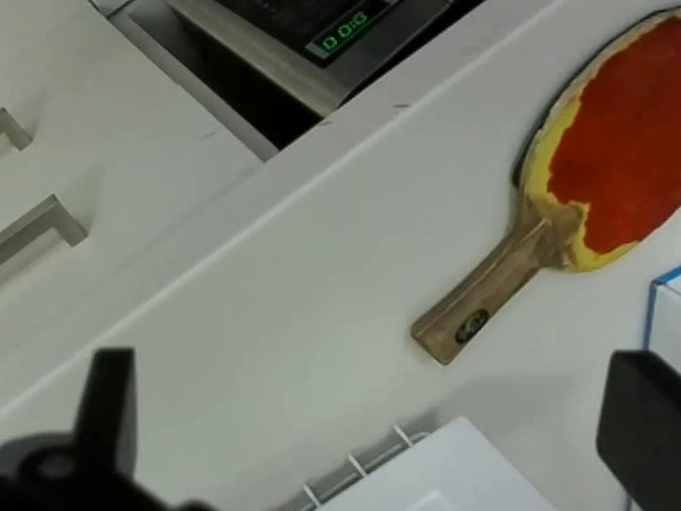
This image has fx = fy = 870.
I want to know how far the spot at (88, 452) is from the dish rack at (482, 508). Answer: 0.419 m
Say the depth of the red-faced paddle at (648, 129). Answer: 0.537 m
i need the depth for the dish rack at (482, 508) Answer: 0.502 m
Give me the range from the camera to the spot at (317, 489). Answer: 0.572 m
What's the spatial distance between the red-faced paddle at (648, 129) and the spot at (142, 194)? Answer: 0.297 m
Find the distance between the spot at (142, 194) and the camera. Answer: 0.521 m
